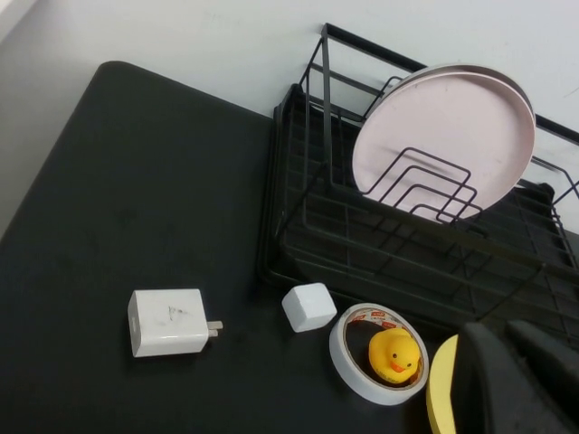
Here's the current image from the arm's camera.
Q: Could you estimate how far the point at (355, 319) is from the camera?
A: Approx. 539 mm.
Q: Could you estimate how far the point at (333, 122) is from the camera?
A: Approx. 766 mm.
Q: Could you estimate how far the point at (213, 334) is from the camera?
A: Approx. 464 mm.
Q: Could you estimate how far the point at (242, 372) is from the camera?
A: Approx. 460 mm.
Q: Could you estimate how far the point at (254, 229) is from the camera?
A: Approx. 585 mm.
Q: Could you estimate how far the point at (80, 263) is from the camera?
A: Approx. 468 mm.
